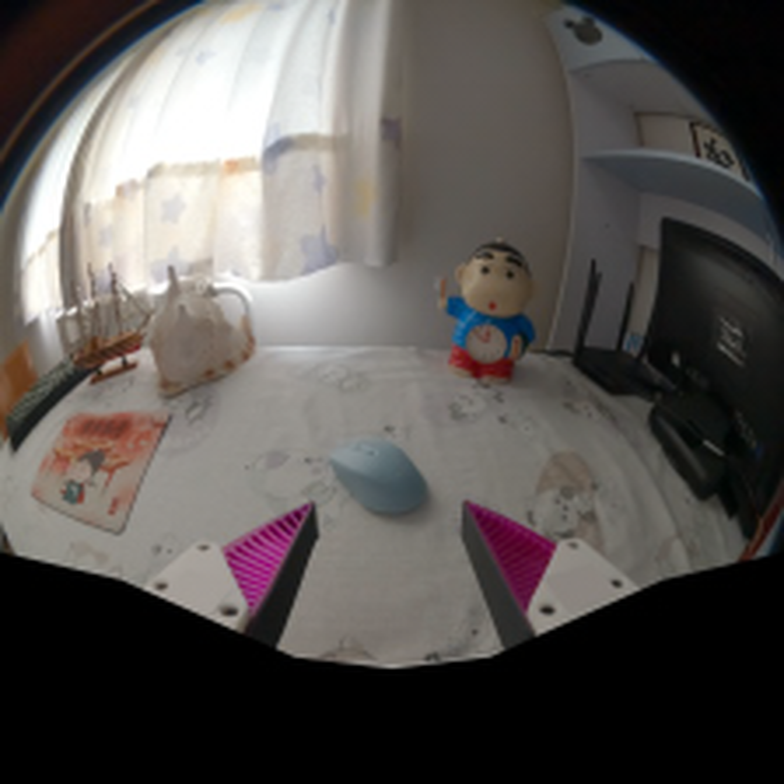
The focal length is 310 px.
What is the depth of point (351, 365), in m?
0.499
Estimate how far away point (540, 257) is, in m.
0.684
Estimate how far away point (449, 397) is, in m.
0.437
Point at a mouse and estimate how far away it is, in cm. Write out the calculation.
Position in the image: (376, 470)
Edge pixels: (356, 495), (405, 455)
Apparent size = √((405 − 356)² + (495 − 455)²) = 63 px
Real size ≈ 5.8 cm
Distance from the camera = focal length × real size / apparent size = 310 × 5.8 / 63 = 28.5 cm
